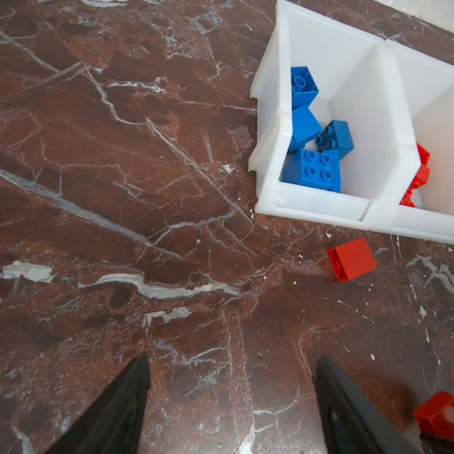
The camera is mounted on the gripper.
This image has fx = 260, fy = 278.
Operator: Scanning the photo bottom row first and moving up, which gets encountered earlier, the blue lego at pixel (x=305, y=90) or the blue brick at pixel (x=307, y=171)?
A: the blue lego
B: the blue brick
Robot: B
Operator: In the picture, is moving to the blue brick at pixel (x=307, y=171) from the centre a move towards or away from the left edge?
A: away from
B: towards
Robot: A
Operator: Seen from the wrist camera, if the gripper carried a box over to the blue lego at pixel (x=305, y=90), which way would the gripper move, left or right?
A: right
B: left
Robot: A
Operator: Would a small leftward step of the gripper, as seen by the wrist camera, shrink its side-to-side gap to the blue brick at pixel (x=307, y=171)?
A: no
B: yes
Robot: A
